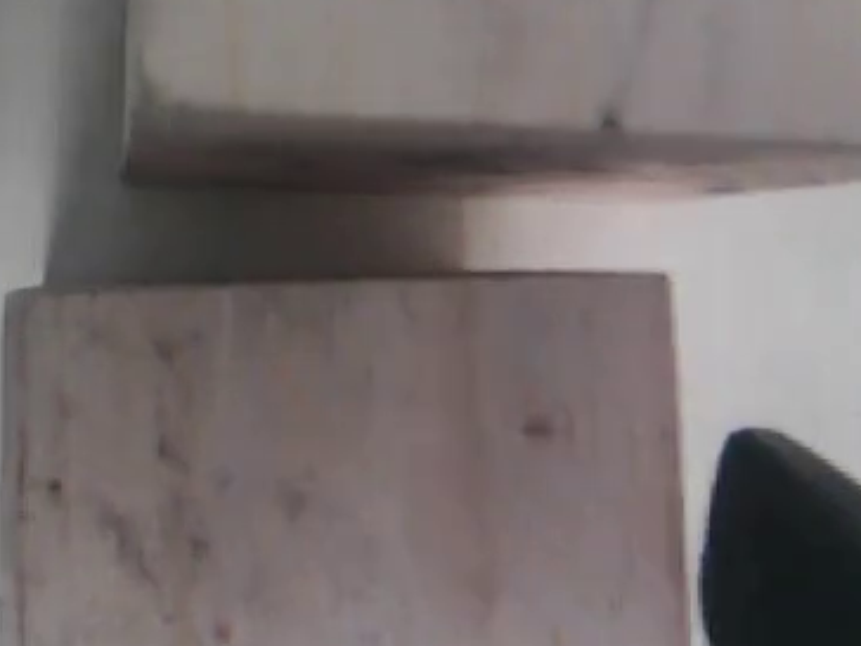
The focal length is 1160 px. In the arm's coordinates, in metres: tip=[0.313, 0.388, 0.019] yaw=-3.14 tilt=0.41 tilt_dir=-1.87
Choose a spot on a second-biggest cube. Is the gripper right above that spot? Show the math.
Second-biggest cube: at (334, 540)
Spot straight below the gripper: (310, 496)
Gap right in the picture ≈ -0.001 m
Gap up in the picture ≈ 0.002 m
Picture right, in the arm's axes = (cos(yaw), sin(yaw)) = (cos(-3.14), sin(-3.14)) = (-1.000, -0.002)
Picture up, in the arm's axes = (-sin(yaw), cos(yaw)) = (0.002, -1.000)
Move = gap right × picture right + gap up × picture up = -0.001 × (-1.000, -0.002) + 0.002 × (0.002, -1.000) = (0.001, -0.002) m
New position = tip + move = (0.313, 0.388) + (0.001, -0.002) = (0.314, 0.386) m
Distance to move = √(0.001² + (-0.002)²) = 0.002 m
Lined up (within 0.02 m)? 0.002 < 0.02, so yes
